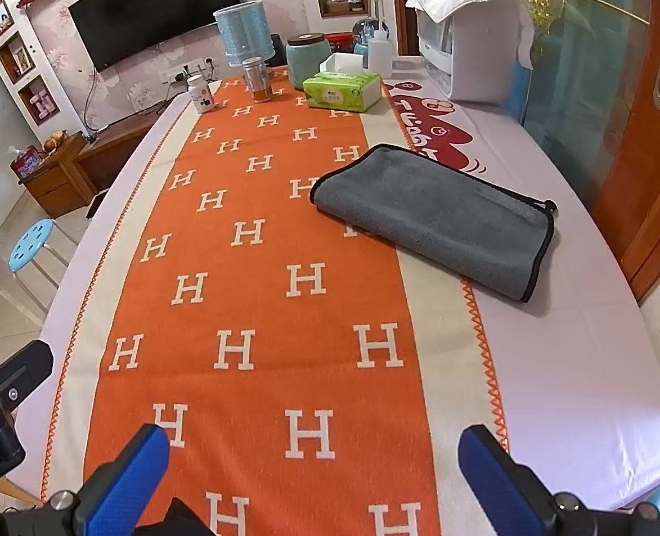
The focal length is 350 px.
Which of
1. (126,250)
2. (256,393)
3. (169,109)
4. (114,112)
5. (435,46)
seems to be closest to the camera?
(256,393)

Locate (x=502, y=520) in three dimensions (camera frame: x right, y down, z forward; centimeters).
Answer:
(5.0, 6.7, 6.7)

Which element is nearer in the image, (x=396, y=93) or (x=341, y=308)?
(x=341, y=308)

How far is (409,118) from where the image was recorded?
0.62 m

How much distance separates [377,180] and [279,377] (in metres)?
0.30

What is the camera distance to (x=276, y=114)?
2.274 ft

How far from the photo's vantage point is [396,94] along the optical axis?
703mm

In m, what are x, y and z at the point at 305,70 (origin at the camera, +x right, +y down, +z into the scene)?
(-0.051, -0.473, 0.718)

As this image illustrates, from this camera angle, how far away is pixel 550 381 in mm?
277

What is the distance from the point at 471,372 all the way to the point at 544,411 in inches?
3.38

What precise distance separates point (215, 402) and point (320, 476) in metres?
0.13

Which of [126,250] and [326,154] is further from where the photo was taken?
[326,154]

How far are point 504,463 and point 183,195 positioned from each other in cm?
58.3

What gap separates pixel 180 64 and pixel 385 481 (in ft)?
8.35

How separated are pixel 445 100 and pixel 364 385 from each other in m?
0.65

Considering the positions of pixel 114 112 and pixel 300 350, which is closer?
pixel 300 350

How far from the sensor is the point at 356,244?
0.41m

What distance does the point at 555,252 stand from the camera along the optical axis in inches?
14.92

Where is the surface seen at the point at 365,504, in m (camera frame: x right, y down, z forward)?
(0.032, 0.191, 0.232)

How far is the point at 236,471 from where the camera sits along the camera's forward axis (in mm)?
259

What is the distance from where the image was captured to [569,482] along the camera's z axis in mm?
211

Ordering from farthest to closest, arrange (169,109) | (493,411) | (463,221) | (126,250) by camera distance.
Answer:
(169,109) > (126,250) > (463,221) > (493,411)

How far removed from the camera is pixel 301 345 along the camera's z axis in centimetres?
33.5
